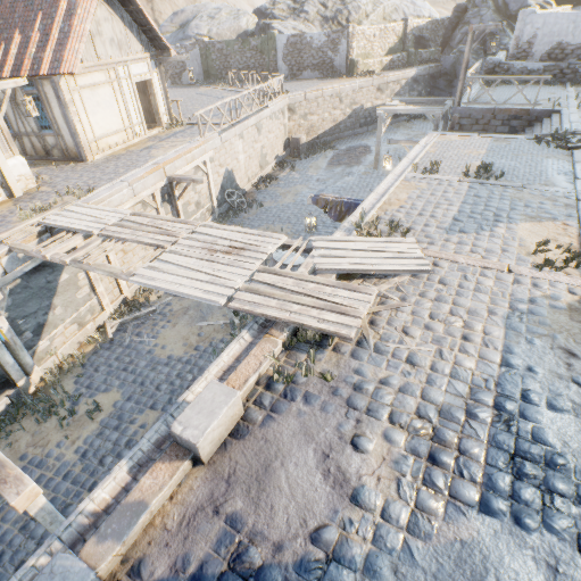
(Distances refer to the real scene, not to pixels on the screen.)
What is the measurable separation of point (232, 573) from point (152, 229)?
6709mm

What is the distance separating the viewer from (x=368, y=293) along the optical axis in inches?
225

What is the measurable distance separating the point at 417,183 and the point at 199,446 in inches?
348

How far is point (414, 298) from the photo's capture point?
5998 mm

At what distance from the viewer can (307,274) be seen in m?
6.19

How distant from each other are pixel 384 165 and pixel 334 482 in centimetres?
1405

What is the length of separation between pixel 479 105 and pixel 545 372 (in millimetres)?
16519

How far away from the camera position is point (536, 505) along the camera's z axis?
3463mm

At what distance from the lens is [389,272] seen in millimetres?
6439

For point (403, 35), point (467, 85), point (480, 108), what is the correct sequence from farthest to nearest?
point (403, 35) > point (467, 85) > point (480, 108)

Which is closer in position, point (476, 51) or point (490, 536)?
point (490, 536)

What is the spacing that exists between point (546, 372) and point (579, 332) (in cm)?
105

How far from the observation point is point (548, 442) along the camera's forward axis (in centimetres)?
395

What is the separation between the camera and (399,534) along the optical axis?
328cm

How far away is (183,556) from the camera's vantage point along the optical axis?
316 cm

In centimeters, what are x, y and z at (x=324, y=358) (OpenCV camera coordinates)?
(45, 94, 501)

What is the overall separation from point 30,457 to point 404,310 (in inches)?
323

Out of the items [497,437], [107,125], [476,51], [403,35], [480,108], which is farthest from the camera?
[403,35]

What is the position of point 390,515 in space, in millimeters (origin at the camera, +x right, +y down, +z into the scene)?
(912, 2084, 3407)

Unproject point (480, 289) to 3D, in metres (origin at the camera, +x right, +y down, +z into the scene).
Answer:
(3.05, -0.01, 6.12)

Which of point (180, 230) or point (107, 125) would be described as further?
point (107, 125)

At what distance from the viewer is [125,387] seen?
350 inches

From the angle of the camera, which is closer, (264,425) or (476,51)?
(264,425)
